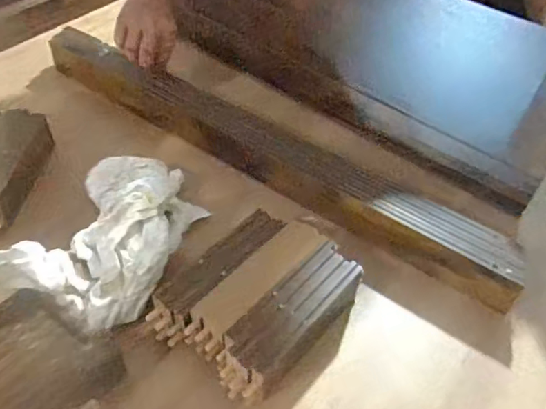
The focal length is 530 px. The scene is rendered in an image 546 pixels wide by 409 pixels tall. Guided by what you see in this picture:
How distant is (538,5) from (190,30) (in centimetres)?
61.3

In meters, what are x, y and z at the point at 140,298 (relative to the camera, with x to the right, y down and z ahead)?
(-0.151, 0.108, 0.597)

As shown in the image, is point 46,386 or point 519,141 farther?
point 519,141

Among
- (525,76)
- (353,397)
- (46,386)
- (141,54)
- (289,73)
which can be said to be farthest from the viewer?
(289,73)

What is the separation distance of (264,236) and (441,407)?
26.8cm

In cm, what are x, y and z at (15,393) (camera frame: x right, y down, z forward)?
(-24.7, 18.1, 50.1)

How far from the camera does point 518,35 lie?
27.01 inches

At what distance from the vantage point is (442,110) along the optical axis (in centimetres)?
79.1

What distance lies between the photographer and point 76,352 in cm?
53.0

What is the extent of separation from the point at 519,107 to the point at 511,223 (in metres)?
0.163

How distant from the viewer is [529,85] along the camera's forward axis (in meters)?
0.701

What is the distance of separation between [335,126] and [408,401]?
0.504m

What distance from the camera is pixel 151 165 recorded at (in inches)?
29.60

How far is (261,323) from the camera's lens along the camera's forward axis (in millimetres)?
557

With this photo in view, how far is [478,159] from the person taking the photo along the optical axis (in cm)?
77.1

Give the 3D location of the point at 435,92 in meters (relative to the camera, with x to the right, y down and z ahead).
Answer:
(0.245, -0.170, 0.797)

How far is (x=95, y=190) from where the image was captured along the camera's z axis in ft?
2.328

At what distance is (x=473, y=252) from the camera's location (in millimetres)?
643

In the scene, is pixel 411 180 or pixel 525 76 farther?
pixel 411 180

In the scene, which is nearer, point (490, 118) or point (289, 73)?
point (490, 118)

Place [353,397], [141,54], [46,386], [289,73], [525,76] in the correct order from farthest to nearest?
[289,73]
[141,54]
[525,76]
[353,397]
[46,386]

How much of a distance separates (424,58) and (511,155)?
0.191 metres

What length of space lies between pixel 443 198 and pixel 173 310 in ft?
1.538
